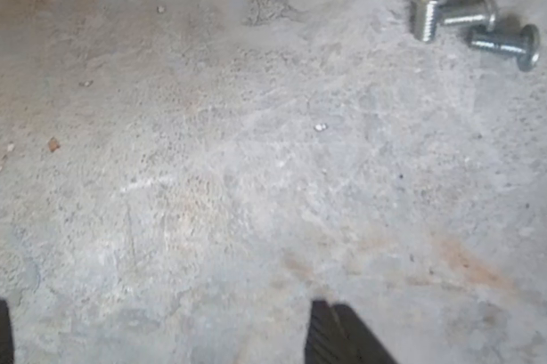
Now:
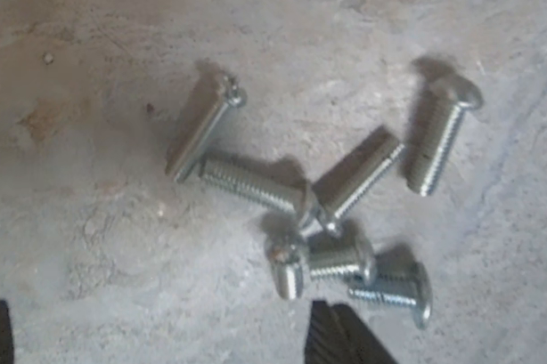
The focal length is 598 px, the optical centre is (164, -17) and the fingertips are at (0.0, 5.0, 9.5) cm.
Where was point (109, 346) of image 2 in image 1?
[272, 70]
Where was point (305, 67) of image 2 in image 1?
out of view
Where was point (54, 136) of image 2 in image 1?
out of view
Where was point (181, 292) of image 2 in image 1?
[335, 31]
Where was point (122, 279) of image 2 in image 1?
[291, 14]
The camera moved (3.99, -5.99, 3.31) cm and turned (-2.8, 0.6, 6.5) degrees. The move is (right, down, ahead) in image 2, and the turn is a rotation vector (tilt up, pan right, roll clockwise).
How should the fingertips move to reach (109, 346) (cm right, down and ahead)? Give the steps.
Match in image 1: (272, 70)
Lens distortion: small
With the camera's turn undone = (272, 70) rotated by (2.8, -0.6, -6.5) degrees = (272, 28)
Shift in y = 28 − 346 = -318 px
Pixels from centre = 28 − (-17) = 45 px
Depth = (focal length × move down − pixels from centre × move ahead) ÷ shift = (598 × (-5.99) − 45 × 3.31) ÷ (-318) = (-3582.02 − 148.95) ÷ (-318) = -3730.97 ÷ (-318) = 11.7 cm
Right of the camera ≈ -1.1 cm
Down from the camera ≈ 6.6 cm
Offset = (right, down, depth) − fingertips = (-1.1, 6.6, 11.7) − (0.0, 5.0, 9.5) = (-1.1, 1.6, 2.2) cm
Is that point where the fingertips would close? no
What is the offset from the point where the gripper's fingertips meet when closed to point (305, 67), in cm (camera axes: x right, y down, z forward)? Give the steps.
Match in image 1: out of view, so can't triangulate
Depth ≈ 11.4 cm
Right of the camera = (x − centre x) × depth ÷ focal length = (305 − 164) × 11.4 ÷ 598 = 2.7 cm
Down from the camera = (y − centre y) × depth ÷ focal length = (67 − (-17)) × 11.4 ÷ 598 = 1.6 cm
Offset = (right, down, depth) − fingertips = (2.7, 1.6, 11.4) − (0.0, 5.0, 9.5) = (2.7, -3.4, 1.9) cm
Is that point where the fingertips would close? no
